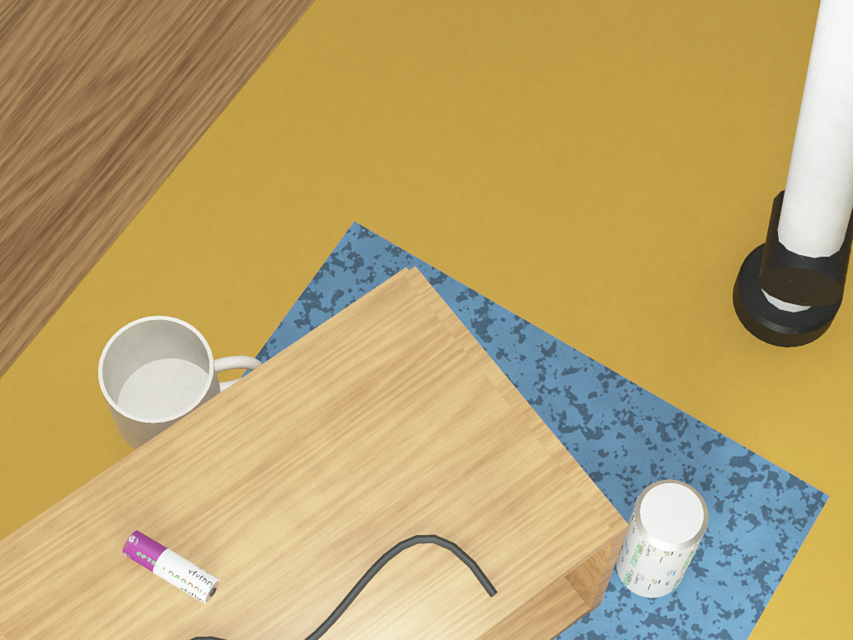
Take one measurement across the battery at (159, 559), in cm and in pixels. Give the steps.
Real size ~ 6.8 cm
Edge pixels: (127, 540), (214, 593)
Apparent size = sqrt((214 - 127)**2 + (593 - 540)**2) = 102 px
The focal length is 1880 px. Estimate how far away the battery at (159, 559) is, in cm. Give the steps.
Distance from the camera = focal length * real size / apparent size = 1880 * 6.8 / 102 = 125.3 cm
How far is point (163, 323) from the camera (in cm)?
145.1
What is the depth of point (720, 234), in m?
1.569
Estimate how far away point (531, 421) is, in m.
1.283
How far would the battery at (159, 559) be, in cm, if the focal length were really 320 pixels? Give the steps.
Distance from the camera = focal length * real size / apparent size = 320 * 6.8 / 102 = 21.3 cm
